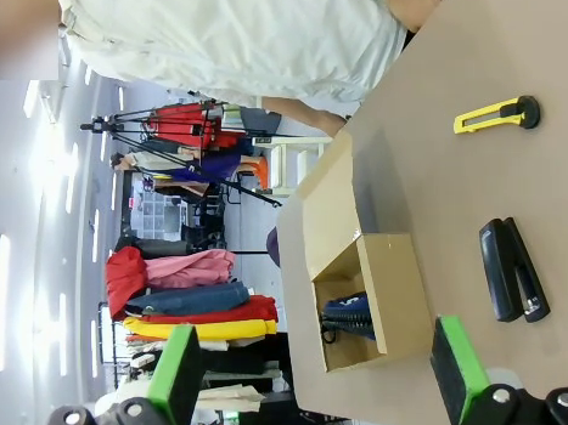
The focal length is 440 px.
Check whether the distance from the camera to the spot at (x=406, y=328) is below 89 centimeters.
yes
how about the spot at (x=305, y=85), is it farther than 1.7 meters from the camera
no
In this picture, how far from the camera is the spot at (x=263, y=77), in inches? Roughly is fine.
32 inches
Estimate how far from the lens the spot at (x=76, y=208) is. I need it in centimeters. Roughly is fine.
574 centimeters
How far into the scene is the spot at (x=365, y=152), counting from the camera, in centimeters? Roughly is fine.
81 centimeters
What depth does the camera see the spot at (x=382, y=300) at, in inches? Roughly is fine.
24 inches
